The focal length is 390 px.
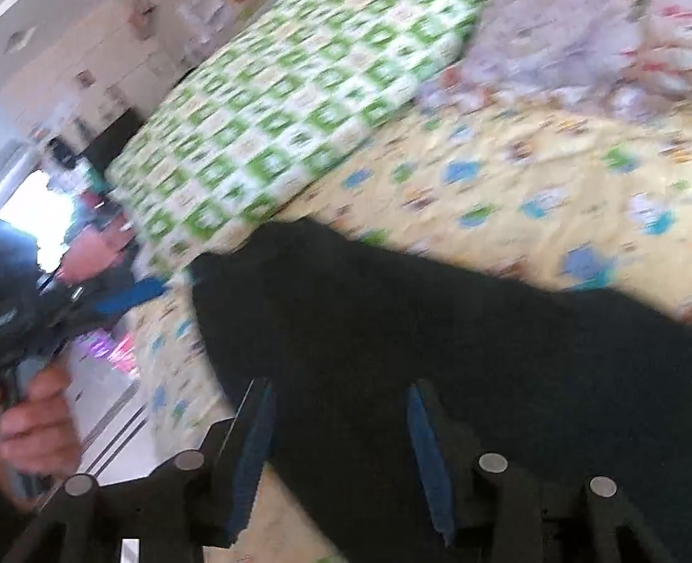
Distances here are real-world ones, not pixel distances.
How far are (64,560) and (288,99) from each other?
1.606 feet

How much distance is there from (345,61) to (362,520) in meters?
0.49

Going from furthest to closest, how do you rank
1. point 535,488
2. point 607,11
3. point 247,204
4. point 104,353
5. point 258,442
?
point 104,353 > point 247,204 > point 607,11 > point 258,442 > point 535,488

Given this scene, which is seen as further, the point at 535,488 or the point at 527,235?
the point at 527,235

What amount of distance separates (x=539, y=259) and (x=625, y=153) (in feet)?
0.37

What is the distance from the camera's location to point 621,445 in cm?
10.3

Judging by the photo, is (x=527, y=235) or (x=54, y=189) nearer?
(x=527, y=235)

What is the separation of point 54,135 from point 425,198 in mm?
3092

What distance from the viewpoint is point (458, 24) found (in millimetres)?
413

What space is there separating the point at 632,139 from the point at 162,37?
291.9cm

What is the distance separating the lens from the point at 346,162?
45.0cm

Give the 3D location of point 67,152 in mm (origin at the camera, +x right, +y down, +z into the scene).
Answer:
(-2069, -982, 2198)

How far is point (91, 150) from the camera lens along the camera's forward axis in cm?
219.0

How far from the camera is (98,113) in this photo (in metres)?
2.27

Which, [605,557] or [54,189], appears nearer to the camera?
[605,557]

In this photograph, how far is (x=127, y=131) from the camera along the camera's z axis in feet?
7.52

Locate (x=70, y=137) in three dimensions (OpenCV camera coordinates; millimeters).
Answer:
(-2077, -1108, 2206)

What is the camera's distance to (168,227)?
41.8 cm

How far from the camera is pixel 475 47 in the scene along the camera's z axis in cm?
36.8

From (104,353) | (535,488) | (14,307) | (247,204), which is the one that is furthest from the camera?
(104,353)

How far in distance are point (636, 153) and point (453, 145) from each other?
0.18 m

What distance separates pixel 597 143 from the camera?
22.7 cm

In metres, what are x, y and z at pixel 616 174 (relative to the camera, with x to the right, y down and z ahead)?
(0.181, -0.073, 0.203)
